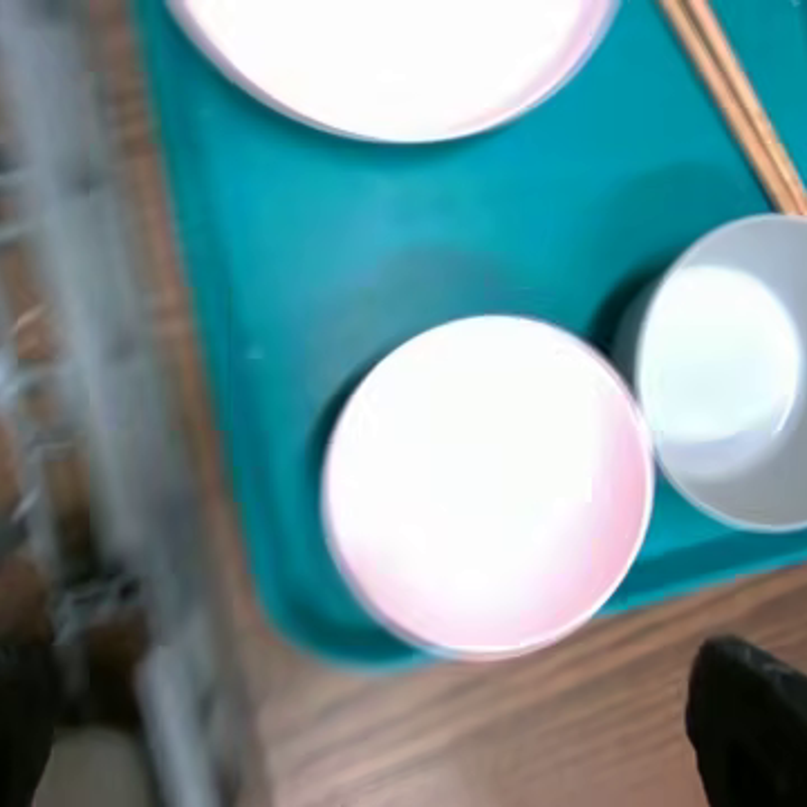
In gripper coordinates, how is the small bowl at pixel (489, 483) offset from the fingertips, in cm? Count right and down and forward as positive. [4.6, 8.8, 18.4]
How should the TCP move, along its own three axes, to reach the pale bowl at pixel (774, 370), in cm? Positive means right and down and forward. [17.8, 5.7, 23.0]
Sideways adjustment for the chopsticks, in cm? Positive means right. 15.8
